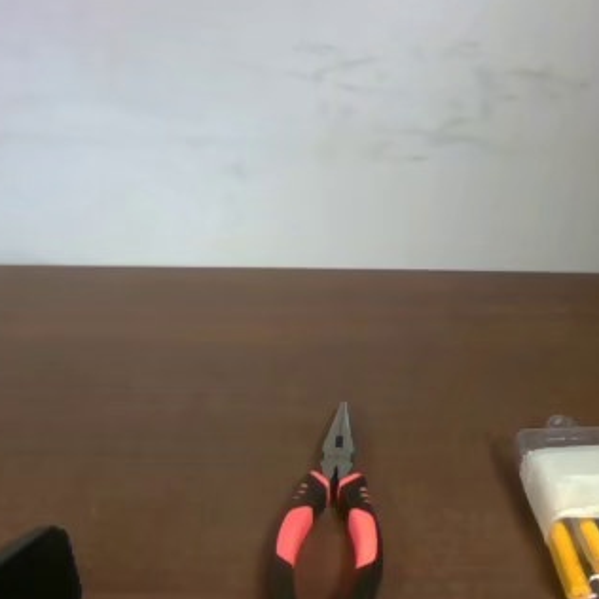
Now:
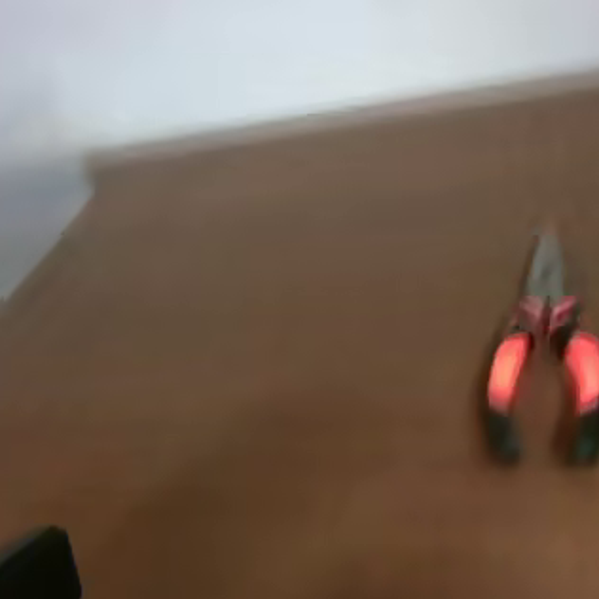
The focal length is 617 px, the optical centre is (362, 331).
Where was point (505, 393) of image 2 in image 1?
[289, 560]
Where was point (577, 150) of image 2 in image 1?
[378, 336]
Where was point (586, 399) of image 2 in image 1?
[360, 567]
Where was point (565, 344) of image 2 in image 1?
[348, 513]
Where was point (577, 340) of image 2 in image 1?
[357, 510]
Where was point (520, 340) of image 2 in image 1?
[308, 507]
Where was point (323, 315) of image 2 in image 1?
[121, 467]
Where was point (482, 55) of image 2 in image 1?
[307, 241]
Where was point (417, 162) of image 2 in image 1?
[238, 325]
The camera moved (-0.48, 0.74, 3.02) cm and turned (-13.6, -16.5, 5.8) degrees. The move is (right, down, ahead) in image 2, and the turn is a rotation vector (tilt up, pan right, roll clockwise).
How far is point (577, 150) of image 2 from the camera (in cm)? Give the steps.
Same point in image 1: (378, 336)
Lens distortion: small
Without the rotation = (378, 336) rotated by (13.6, 16.5, -5.8) degrees = (559, 171)
Disparity in y = 171 − 150 = 21 px
Pixels from centre = 171 − 331 = -160 px
Depth = (focal length × move down − pixels from centre × move ahead) / disparity = (617 × 0.74 − (-160) × 3.02) / 21 = (456.58 − (-483.2)) / 21 = 939.78 / 21 = 44.8 cm
